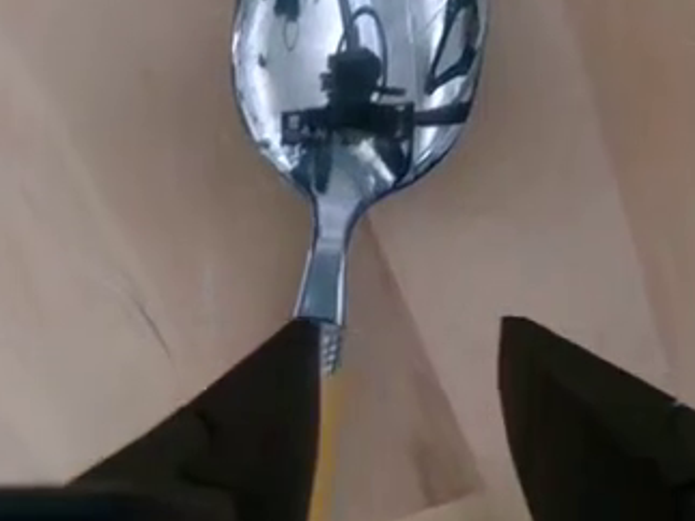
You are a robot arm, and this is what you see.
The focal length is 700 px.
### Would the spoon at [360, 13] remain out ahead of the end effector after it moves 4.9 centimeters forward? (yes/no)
no

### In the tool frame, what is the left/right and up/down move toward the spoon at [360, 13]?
0.9 centimeters left / 5.0 centimeters up

